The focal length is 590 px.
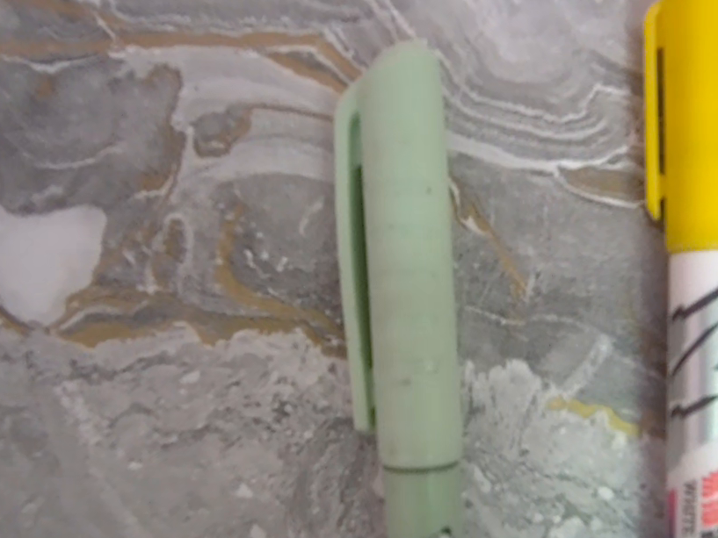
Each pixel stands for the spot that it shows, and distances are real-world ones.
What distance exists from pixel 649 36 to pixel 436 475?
75 millimetres

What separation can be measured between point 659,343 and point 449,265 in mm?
41

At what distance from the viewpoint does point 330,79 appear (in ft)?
0.33

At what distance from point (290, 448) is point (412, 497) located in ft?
0.08

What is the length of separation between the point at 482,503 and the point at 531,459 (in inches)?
0.43

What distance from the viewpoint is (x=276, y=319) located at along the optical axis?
98 mm

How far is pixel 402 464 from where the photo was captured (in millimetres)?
83

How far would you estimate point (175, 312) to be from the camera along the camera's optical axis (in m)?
0.10

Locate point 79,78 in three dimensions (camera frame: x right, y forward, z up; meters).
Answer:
(-0.042, 0.103, 0.027)

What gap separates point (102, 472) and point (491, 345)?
65mm

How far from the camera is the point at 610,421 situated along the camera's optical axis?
0.10 metres

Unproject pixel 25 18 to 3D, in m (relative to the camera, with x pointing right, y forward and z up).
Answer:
(-0.050, 0.104, 0.035)

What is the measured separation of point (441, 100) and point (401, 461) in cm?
5.0

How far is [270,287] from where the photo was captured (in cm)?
9.9

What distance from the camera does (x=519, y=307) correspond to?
97mm

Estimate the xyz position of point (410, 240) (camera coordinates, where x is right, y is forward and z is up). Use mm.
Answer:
(8, 85, 3)

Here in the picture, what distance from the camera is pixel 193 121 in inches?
4.01

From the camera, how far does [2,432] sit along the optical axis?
0.10m
